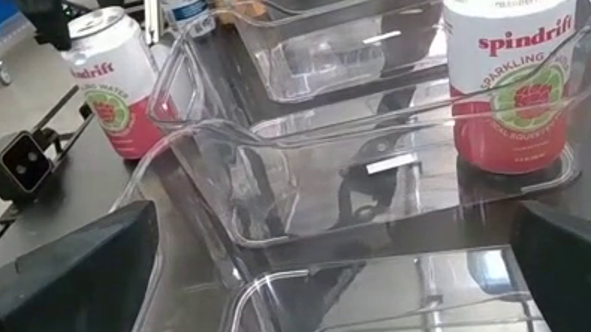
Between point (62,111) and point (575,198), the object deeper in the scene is point (62,111).
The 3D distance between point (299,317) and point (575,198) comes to 17.2 cm.
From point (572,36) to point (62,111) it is 245.6 cm.
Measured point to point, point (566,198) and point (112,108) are 33.3 cm apart.
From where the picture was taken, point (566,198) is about 28.2 cm away.
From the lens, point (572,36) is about 23.1 cm away.
